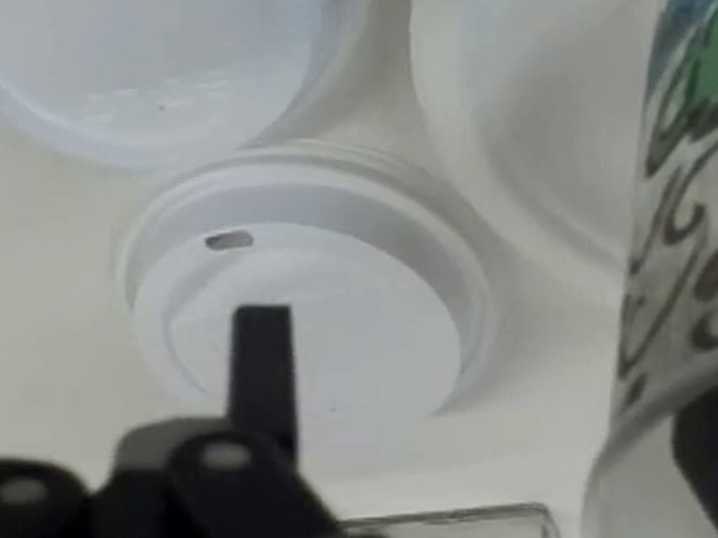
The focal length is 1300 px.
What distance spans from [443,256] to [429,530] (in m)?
0.110

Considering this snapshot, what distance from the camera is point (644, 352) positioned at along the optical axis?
159 millimetres

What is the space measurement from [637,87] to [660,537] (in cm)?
10.3

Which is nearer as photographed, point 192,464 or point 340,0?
point 192,464

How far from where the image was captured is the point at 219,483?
12.0 cm

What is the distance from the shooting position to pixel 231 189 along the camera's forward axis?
0.893 feet

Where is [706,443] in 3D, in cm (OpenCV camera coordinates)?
(4.1, 2.1, 16.1)

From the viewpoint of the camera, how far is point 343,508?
0.365 metres

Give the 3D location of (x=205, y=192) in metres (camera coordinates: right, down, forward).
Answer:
(-0.033, -0.016, 0.274)

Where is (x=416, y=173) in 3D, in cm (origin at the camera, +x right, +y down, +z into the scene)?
(1.2, -2.0, 27.6)

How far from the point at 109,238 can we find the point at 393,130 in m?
0.074

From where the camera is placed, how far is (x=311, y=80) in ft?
0.808

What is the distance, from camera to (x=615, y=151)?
261mm

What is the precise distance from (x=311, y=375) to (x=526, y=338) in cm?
5.1

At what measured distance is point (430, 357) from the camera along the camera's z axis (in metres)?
0.291

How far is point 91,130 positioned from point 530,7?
0.088 m

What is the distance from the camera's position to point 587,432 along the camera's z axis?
1.088 ft

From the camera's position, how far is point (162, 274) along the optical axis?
0.282 m

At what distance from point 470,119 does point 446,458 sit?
0.371 ft
